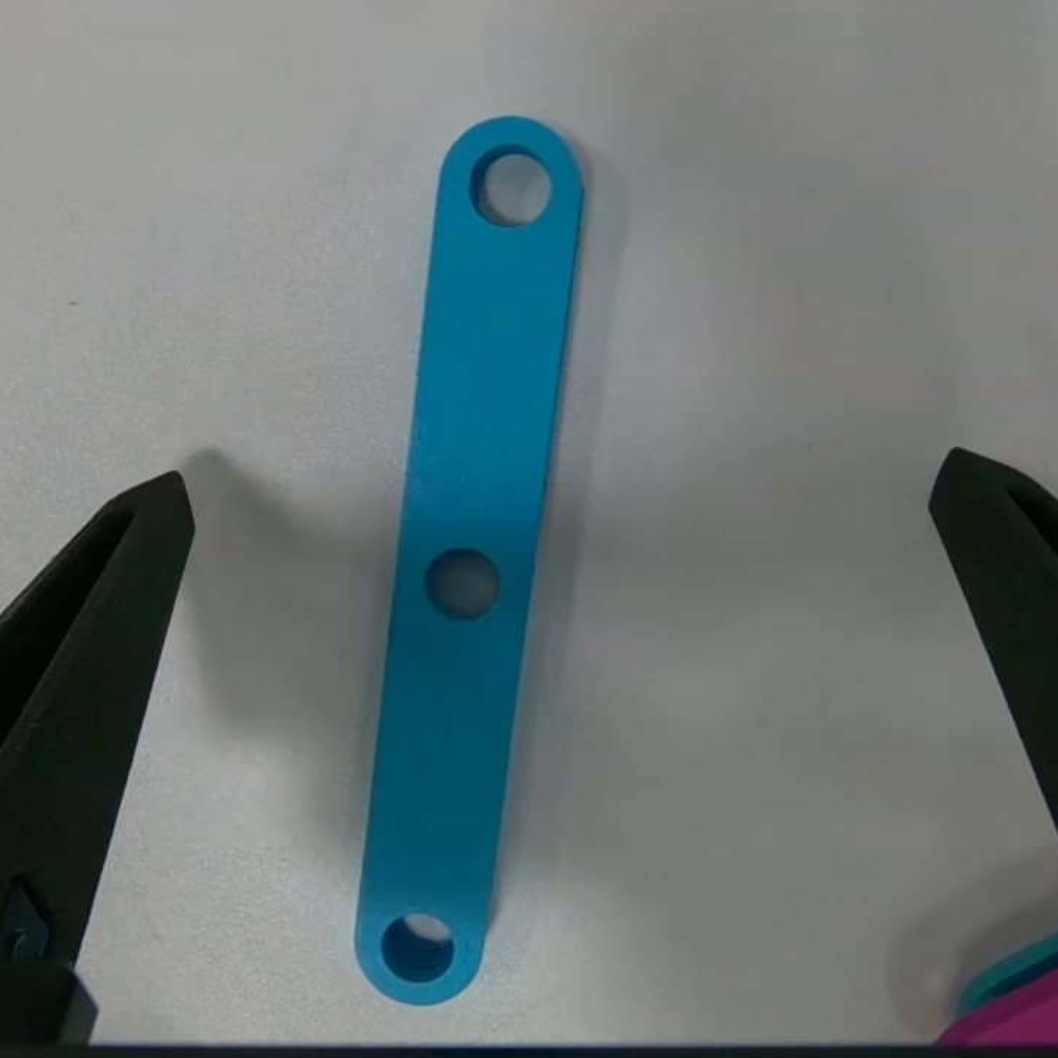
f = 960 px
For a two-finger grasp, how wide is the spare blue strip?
1.8cm

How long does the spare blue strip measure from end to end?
11.8cm

